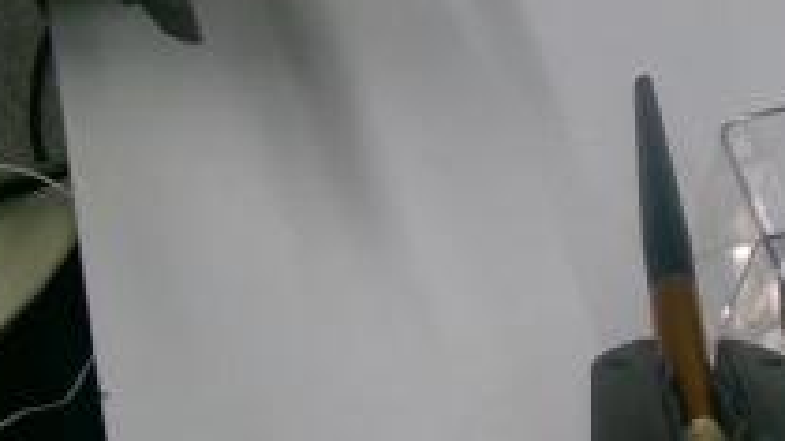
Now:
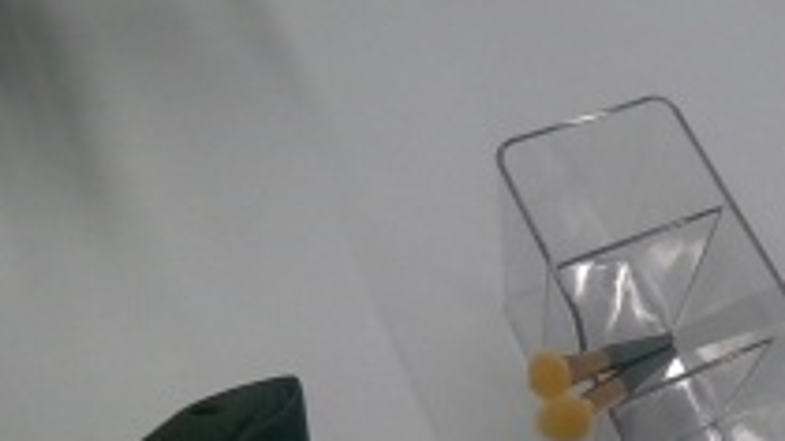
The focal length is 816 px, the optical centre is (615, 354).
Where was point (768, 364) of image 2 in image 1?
out of view
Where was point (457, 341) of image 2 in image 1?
[640, 294]
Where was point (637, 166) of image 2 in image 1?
out of view
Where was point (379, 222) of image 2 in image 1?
[576, 177]
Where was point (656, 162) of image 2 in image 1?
out of view
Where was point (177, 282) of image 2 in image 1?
[398, 215]
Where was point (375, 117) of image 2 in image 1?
[577, 78]
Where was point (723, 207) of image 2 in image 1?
out of view
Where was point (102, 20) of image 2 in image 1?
out of view
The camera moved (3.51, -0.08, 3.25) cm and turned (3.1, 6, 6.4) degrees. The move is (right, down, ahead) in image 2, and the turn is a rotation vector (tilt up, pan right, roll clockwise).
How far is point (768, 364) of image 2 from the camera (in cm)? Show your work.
Match in image 1: out of view, so can't triangulate
Depth by eye: about 26.2 cm
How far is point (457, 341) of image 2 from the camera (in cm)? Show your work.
Match in image 1: (640, 294)
Lens distortion: small
Without the rotation = (640, 294) rotated by (-3.1, -6, -6.4) degrees = (550, 340)
Shift in x = 550 - 457 = 93 px
Pixels from centre = 550 - 615 = -65 px
Depth = (focal length * move right - pixels from centre * move ahead) / shift = (816 * 3.51 - (-65) * 3.25) / 93 = (2864.16 - (-211.25)) / 93 = 3075.41 / 93 = 33.1 cm
